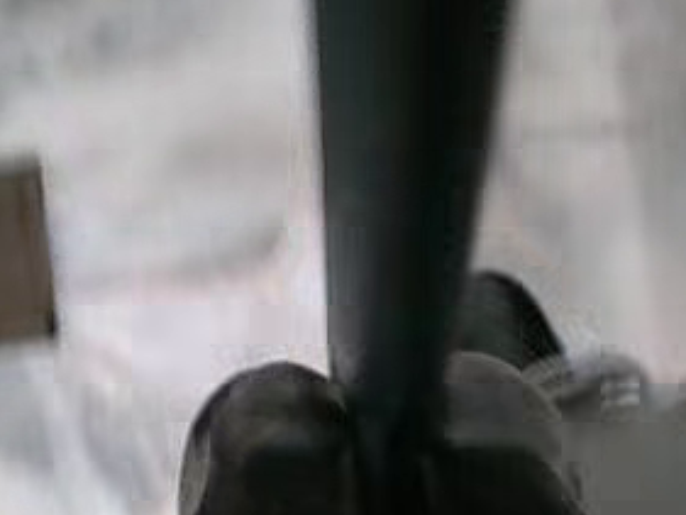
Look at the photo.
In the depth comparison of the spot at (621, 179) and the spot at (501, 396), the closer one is the spot at (501, 396).
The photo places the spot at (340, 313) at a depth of 7.9 centimetres.
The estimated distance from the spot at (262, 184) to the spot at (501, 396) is 57.5 centimetres.
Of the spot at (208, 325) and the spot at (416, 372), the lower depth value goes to the spot at (416, 372).
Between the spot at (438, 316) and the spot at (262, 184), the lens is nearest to the spot at (438, 316).
